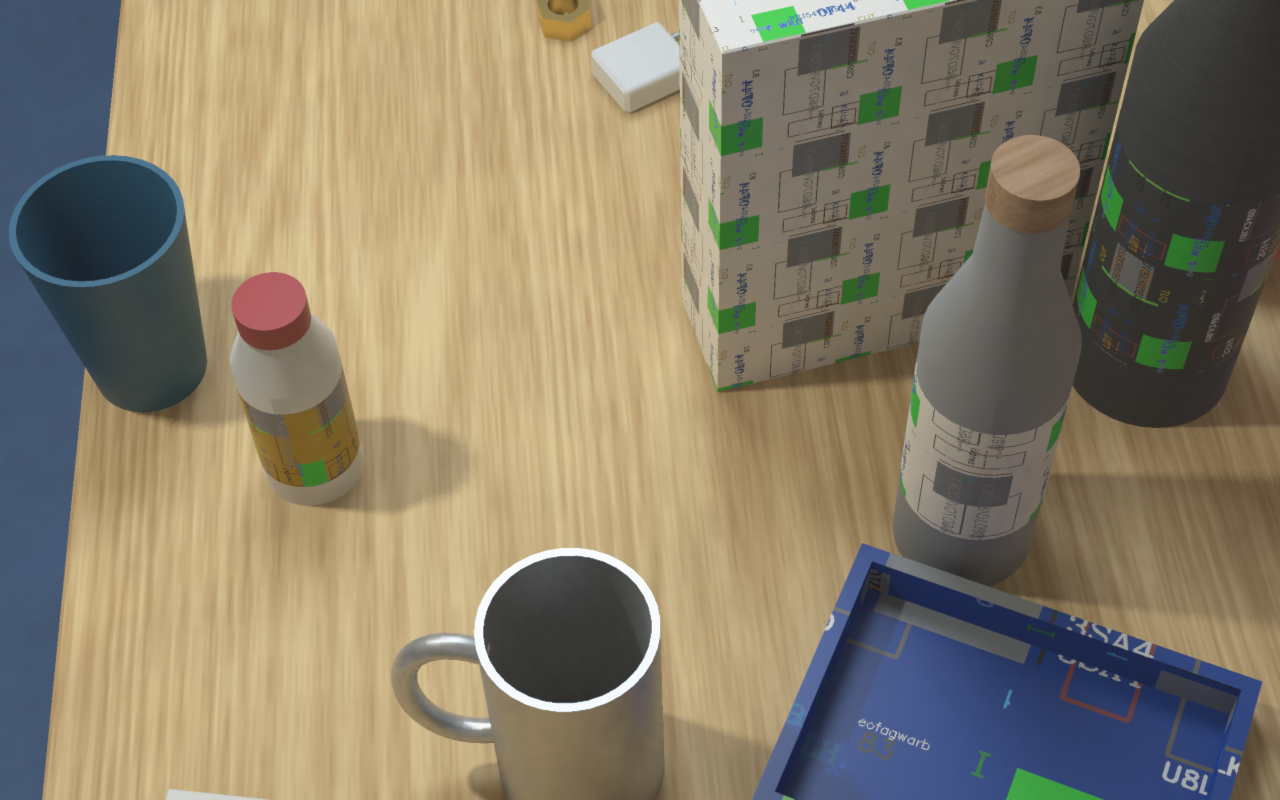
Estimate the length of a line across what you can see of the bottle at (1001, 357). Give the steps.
True span ≈ 5.8 cm
Edge pixels: (920, 337), (1074, 375)
Apparent span = √((1074 - 920)² + (375 - 337)²) = 159 px
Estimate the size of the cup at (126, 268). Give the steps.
True span ≈ 11.7 cm
Edge pixels: (61, 166), (198, 383)
Apparent span = √((198 - 61)² + (383 - 166)²) = 257 px
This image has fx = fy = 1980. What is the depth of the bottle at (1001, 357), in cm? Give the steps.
Depth = focal length × true span / apparent span = 1980 × 5.8 / 159 = 72.2 cm
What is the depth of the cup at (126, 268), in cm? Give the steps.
Depth = focal length × true span / apparent span = 1980 × 11.7 / 257 = 90.1 cm
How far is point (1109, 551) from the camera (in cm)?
85.3
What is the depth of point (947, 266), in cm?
87.9
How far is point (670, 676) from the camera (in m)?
0.82
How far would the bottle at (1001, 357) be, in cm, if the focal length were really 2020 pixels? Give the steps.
Depth = focal length × true span / apparent span = 2020 × 5.8 / 159 = 73.7 cm
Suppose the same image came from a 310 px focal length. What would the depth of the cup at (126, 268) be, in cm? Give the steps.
Depth = focal length × true span / apparent span = 310 × 11.7 / 257 = 14.1 cm
